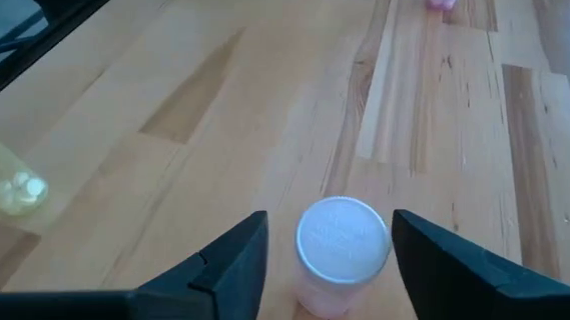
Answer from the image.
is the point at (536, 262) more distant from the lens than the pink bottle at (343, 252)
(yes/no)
yes
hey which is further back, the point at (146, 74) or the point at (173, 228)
the point at (146, 74)
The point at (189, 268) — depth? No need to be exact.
7 cm
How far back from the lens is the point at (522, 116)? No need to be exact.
19 cm
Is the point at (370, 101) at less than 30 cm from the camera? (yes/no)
yes
